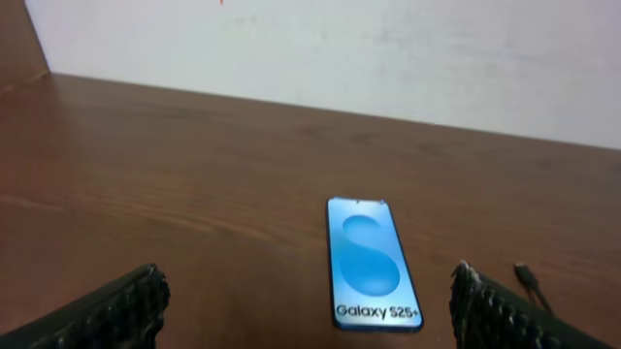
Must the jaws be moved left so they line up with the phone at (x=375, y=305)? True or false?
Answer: False
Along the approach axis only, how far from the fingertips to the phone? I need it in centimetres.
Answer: Approx. 11.6 centimetres.
